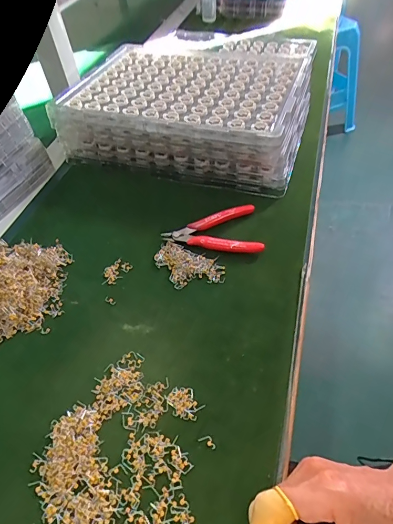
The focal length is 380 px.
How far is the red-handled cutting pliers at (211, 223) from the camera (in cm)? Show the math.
Edges: (161, 234), (254, 209)
Actual span parallel to the image plane ~ 12.2 cm
Span in the image = sqrt((254 - 161)**2 + (234 - 209)**2) = 96 px
Distance = focal length * actual span / span in the image = 380 * 12.2 / 96 = 48.3 cm
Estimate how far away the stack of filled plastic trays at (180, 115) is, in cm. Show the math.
Edges: (50, 102), (305, 129)
Actual span parallel to the image plane ~ 41.5 cm
Span in the image = sqrt((305 - 50)**2 + (129 - 102)**2) = 256 px
Distance = focal length * actual span / span in the image = 380 * 41.5 / 256 = 61.6 cm
